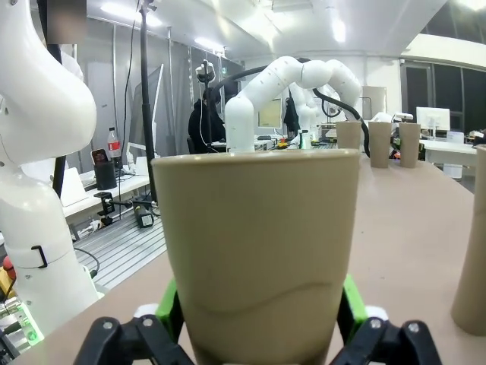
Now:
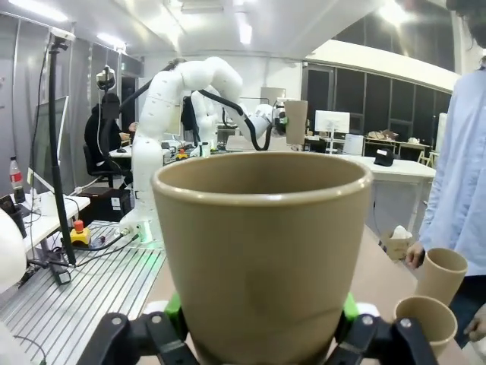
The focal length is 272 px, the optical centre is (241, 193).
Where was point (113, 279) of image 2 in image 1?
hidden
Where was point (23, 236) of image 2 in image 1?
[113, 187]
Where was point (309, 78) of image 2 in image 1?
[407, 76]
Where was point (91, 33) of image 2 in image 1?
[189, 38]
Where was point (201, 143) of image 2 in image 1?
[301, 131]
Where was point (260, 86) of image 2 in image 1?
[360, 85]
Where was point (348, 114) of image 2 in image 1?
[448, 110]
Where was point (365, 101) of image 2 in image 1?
[464, 98]
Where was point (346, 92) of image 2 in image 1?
[445, 89]
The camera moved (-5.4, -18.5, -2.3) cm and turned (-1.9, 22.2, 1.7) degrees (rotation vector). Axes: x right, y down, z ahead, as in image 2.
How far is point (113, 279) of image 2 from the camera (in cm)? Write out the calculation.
Match in image 1: hidden, so can't triangulate
Depth: about 76.4 cm
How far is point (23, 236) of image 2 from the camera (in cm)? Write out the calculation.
Match in image 1: (113, 187)
Lens distortion: too large to triangulate
Depth: about 72.8 cm
